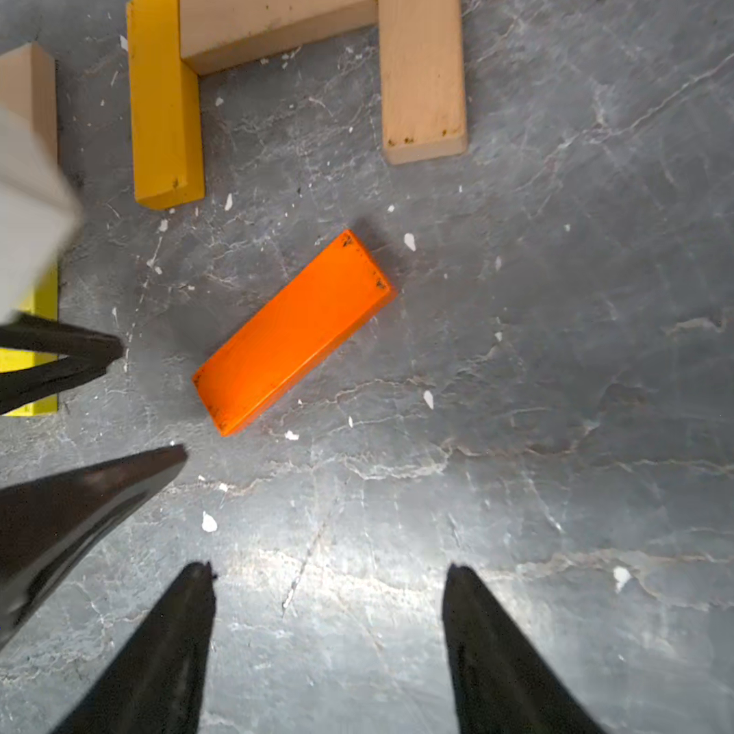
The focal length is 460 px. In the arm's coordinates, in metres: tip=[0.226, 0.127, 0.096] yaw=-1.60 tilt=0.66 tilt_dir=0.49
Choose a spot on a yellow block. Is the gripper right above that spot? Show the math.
Yellow block: pixel (164, 98)
Spot straight below the gripper: (417, 489)
Gap right in the image: about -0.108 m
Gap up in the image: about 0.155 m
Image right, in the arm's axes = (cos(yaw), sin(yaw)) = (cos(-1.60), sin(-1.60)) = (-0.029, -1.000)
Image up, in the arm's axes = (-sin(yaw), cos(yaw)) = (1.000, -0.029)
Move = gap right * image right + gap up * image up = -0.108 * (-0.029, -1.000) + 0.155 * (1.000, -0.029) = (0.158, 0.104) m
New position = tip + move = (0.226, 0.127) + (0.158, 0.104) = (0.384, 0.231) m
Distance to move = sqrt(0.158^2 + 0.104^2) = 0.189 m
Lined up (within 0.02 m)? 0.189 >= 0.02, so no
